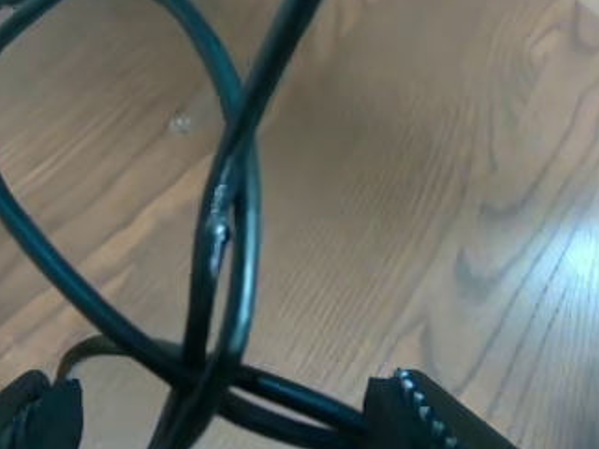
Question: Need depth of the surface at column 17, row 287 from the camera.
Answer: 32.4 cm

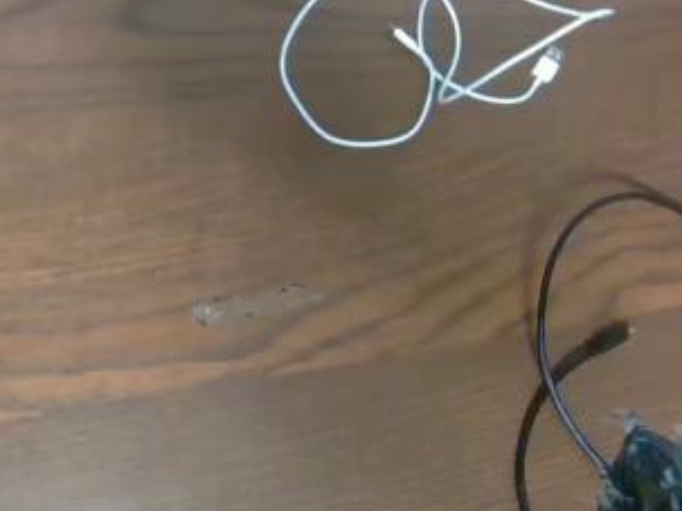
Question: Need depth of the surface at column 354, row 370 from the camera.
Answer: 45.6 cm

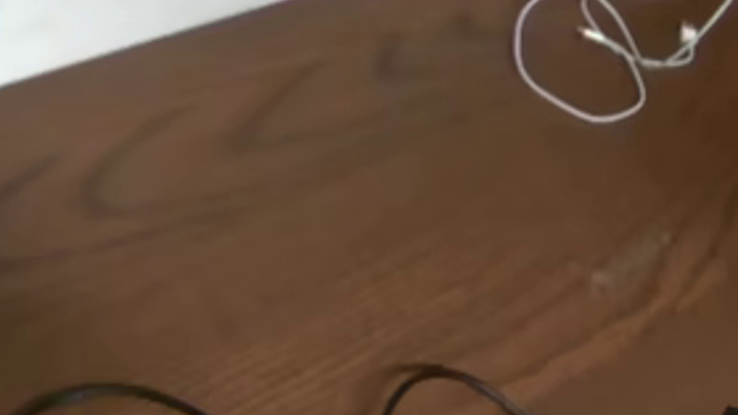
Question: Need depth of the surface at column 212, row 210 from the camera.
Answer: 53.3 cm

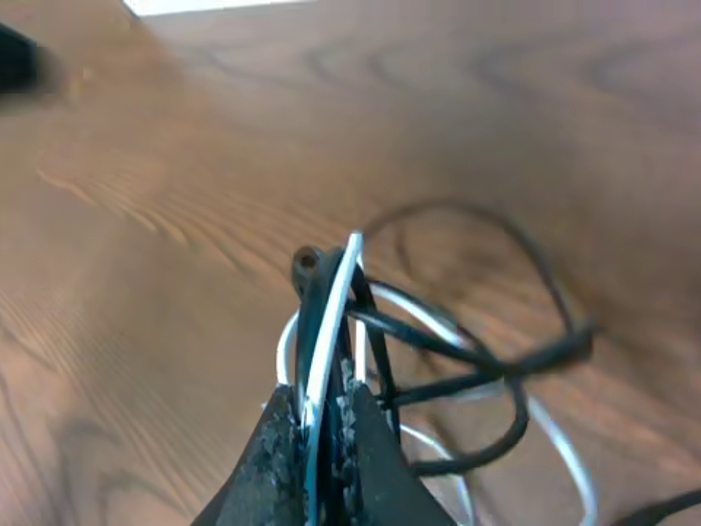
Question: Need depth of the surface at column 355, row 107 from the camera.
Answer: 45.8 cm

